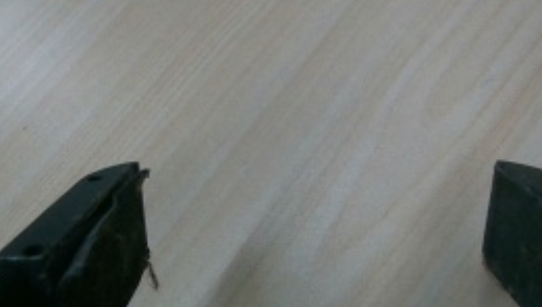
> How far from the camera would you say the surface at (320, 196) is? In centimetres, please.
12.7 centimetres
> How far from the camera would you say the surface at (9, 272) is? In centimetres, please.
6.4 centimetres
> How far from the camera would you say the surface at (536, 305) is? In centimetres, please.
7.7 centimetres
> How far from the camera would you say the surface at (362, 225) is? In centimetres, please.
12.0 centimetres
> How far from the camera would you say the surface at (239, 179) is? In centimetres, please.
13.5 centimetres
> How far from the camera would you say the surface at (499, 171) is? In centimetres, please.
8.6 centimetres
